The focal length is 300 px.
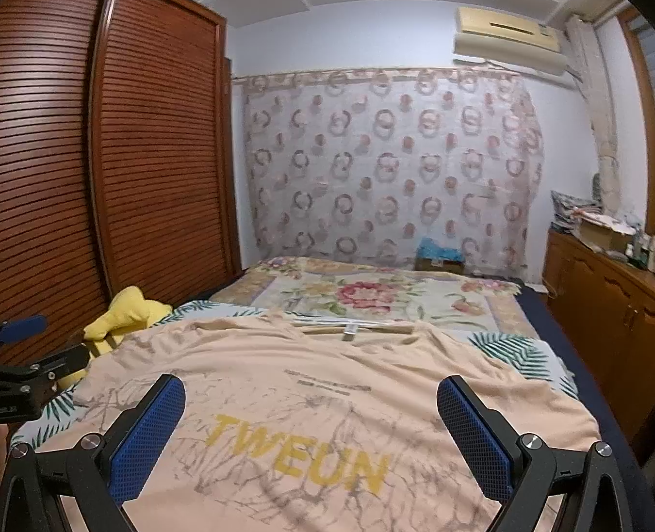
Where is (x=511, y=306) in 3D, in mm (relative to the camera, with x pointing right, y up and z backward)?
(768, -151, -1099)

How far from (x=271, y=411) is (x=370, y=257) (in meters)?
1.89

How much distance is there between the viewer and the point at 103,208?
2.585ft

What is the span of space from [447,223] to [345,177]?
0.76 metres

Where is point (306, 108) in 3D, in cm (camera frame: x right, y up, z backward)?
(-13.4, 111.5, -195.2)

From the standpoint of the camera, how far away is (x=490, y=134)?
1671mm

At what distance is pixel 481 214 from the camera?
6.019ft

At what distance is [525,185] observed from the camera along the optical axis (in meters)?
1.68

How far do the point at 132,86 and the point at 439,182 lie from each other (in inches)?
70.57

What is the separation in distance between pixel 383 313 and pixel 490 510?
0.87 metres

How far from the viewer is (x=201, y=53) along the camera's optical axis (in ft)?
3.61

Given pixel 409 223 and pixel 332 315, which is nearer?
pixel 332 315

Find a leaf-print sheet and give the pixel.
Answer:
(517, 350)

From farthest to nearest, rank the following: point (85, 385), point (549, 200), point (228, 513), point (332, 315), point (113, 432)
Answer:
point (549, 200) > point (332, 315) > point (85, 385) > point (228, 513) > point (113, 432)

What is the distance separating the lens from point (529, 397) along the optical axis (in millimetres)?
304

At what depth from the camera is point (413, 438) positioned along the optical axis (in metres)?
0.24

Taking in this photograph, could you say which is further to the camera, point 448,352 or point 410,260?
point 410,260

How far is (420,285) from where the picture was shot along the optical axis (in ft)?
4.17
